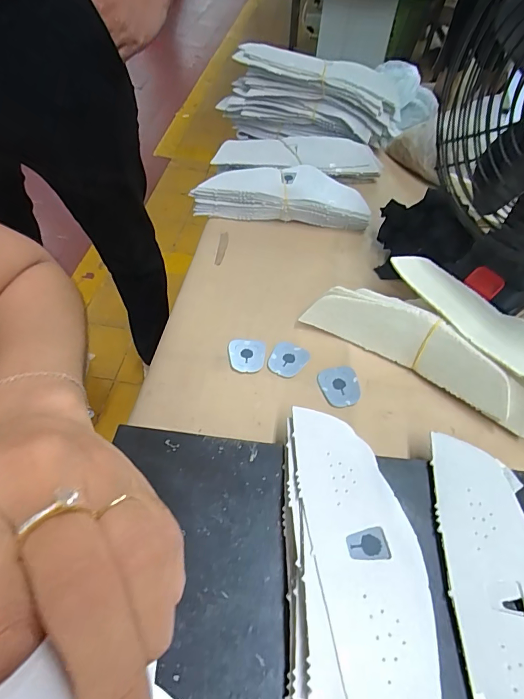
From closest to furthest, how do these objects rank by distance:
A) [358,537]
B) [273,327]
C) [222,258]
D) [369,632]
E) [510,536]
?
[369,632]
[358,537]
[510,536]
[273,327]
[222,258]

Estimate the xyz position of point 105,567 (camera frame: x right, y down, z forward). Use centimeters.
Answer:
(-4.0, 5.5, 10.4)

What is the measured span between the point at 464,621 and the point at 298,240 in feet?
1.271

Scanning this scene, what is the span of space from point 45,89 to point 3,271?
0.449 meters

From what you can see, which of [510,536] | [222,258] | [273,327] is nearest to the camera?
[510,536]

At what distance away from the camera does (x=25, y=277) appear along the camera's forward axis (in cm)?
28.7

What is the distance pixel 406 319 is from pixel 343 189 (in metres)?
0.207

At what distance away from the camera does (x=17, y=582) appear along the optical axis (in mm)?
107

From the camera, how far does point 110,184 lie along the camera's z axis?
0.705 metres

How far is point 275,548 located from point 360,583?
0.062 metres

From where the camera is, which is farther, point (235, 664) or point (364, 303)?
point (364, 303)

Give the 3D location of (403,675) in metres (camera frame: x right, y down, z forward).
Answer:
(0.068, 0.158, 0.198)

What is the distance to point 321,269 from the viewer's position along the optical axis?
453mm

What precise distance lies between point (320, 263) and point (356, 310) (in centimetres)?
11.0

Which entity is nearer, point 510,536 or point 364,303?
point 510,536

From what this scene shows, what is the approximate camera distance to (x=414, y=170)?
1.851 feet

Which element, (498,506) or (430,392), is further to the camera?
(430,392)

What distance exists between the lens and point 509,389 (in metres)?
0.322

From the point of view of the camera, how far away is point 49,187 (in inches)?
27.76

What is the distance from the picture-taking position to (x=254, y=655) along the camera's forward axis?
8.92 inches

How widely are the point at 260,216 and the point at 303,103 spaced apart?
0.191 m

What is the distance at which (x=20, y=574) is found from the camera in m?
0.108

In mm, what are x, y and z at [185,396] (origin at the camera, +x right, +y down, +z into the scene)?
(-66, 40, 348)
